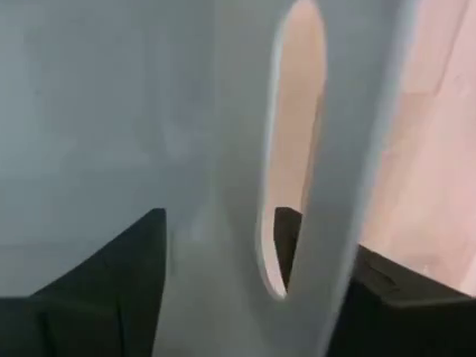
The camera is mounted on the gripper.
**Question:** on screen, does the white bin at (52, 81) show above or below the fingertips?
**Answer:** Above.

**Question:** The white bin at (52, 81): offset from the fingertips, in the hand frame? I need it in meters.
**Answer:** Left: 0.054 meters, then up: 0.038 meters, then forward: 0.022 meters.

